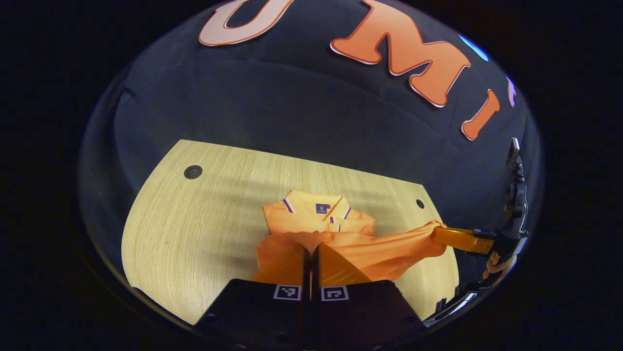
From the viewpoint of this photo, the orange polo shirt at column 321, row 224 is 358 mm away.
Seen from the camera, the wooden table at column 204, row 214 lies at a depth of 282 mm.
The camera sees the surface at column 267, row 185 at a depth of 408 mm.
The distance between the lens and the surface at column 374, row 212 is 444 mm.
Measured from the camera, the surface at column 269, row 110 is 370 mm away.
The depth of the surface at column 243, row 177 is 402 mm.
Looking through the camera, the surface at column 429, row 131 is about 381 mm away.
